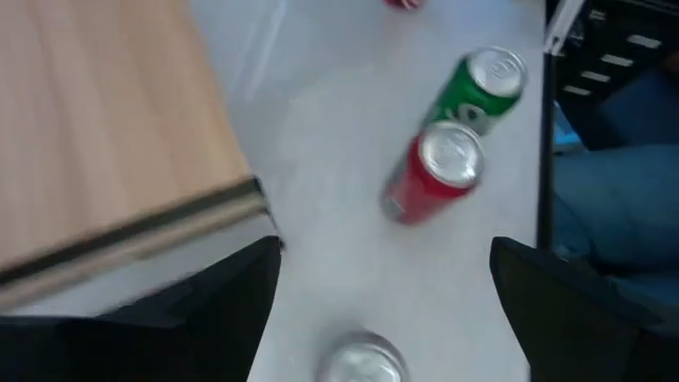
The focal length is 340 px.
[request] How far should the jaws open to grab the red cola can located at <437, 174>? [millimetres]
[reply] 54 mm.
[request] Measure the silver can located at <364, 360> to the red cola can located at <437, 174>, straight line. [millimetres]
[reply] 141 mm.
